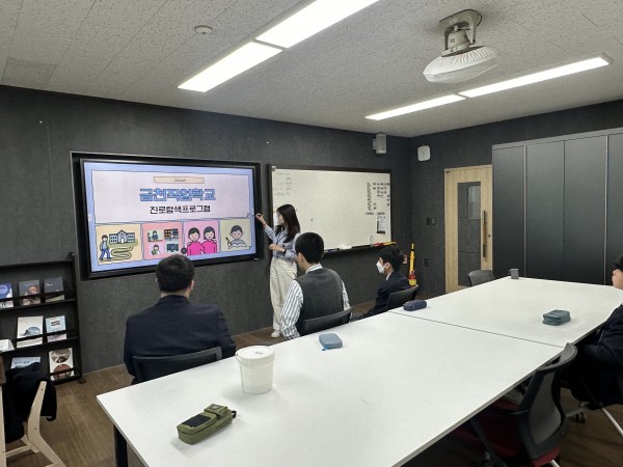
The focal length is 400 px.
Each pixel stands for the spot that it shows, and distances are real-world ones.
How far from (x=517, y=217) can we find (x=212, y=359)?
13.1 feet

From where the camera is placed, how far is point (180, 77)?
3.18 m

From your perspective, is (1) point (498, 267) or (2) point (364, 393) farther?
(1) point (498, 267)

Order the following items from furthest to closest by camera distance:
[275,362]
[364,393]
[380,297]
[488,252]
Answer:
[488,252], [380,297], [275,362], [364,393]

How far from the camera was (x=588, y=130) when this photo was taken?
4.67m

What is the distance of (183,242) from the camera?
4.19m

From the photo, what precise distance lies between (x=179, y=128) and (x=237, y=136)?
0.68 m

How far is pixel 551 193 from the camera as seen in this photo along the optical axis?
4.28 metres

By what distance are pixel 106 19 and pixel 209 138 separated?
2.17 metres

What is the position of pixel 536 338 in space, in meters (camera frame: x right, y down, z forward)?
(1.16, 0.54, 2.05)

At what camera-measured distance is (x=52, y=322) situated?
343 cm

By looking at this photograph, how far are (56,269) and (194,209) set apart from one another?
137 cm

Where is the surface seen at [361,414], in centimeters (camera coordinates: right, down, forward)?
(17, 61, 134)

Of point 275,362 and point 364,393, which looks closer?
point 364,393

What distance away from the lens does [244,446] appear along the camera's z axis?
118 centimetres

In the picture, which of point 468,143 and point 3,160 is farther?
point 468,143

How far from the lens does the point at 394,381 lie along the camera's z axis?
160cm

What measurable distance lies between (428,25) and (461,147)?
3810 millimetres

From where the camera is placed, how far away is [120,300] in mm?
3867

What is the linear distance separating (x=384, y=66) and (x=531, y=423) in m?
2.60

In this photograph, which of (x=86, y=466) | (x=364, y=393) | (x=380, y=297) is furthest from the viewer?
(x=380, y=297)

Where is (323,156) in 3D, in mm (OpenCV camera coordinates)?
(162, -1050, 5410)

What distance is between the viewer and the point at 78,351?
3.50 metres
